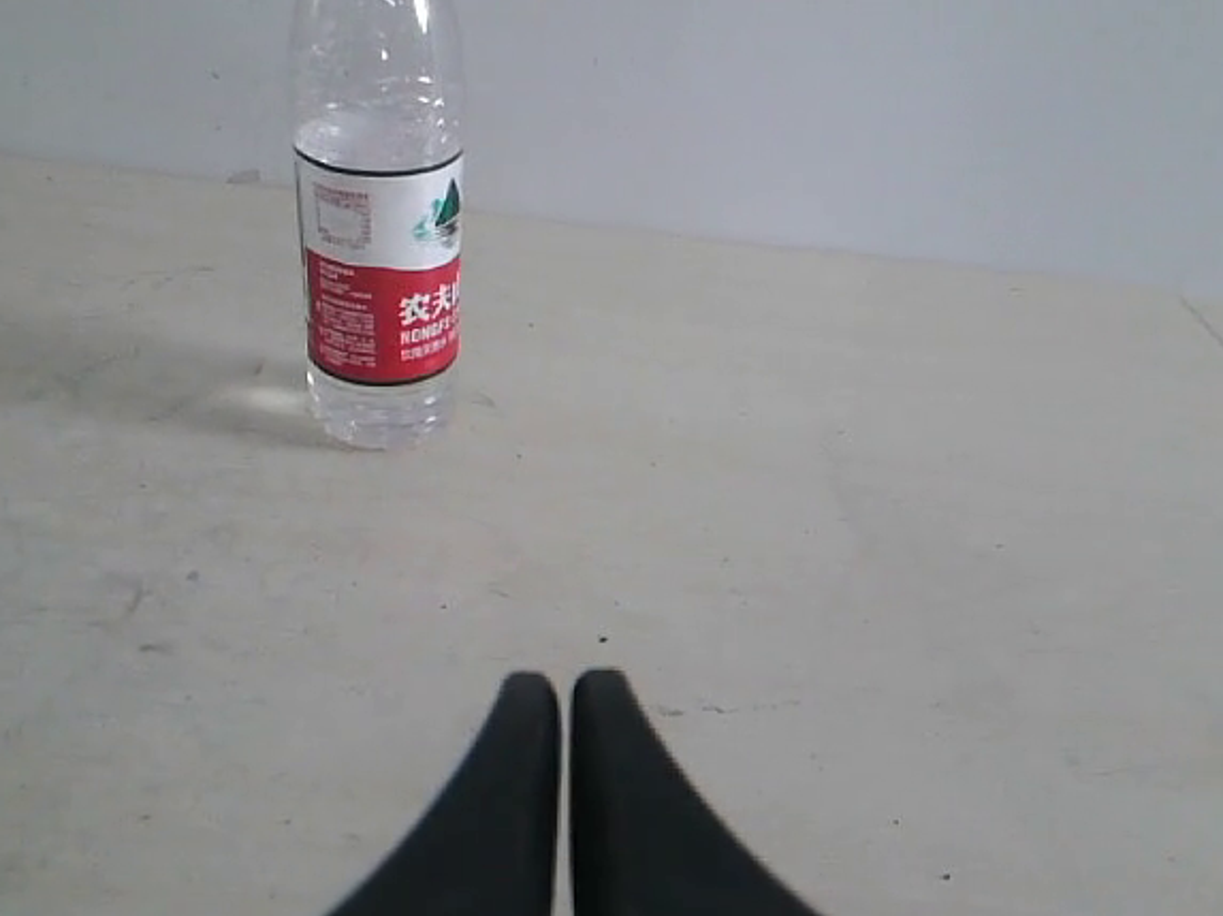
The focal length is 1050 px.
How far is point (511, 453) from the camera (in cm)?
46.6
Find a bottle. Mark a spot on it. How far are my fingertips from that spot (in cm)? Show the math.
Where the fingertips would meet: at (572, 742), depth ≈ 12.0 cm
Bottle: at (378, 90), depth ≈ 38.1 cm
Ahead = object depth - fingertip depth = 38.1 - 12.0 = 26.1 cm
Right of the fingertips ≈ -7.1 cm
Down from the fingertips ≈ -16.6 cm
Total distance = √(ahead² + right² + down²) = √(26.1² + (-7.1)² + (-16.6)²) = 31.7 cm
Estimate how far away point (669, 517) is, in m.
0.440
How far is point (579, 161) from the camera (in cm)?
64.8
